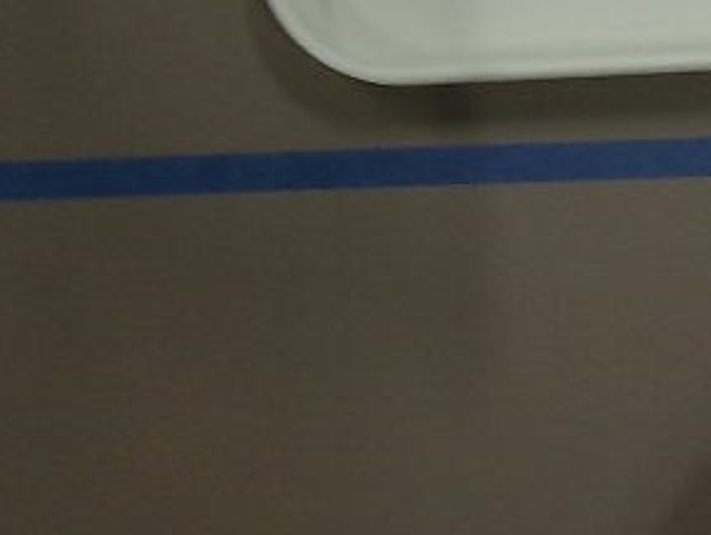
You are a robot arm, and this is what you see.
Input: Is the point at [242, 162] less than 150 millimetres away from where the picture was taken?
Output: No
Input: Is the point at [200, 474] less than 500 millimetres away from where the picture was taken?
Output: Yes
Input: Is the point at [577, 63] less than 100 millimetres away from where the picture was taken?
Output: No
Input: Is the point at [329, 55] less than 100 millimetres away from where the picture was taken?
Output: No
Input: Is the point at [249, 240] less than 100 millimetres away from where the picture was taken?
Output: No
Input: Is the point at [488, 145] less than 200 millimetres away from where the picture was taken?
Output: No
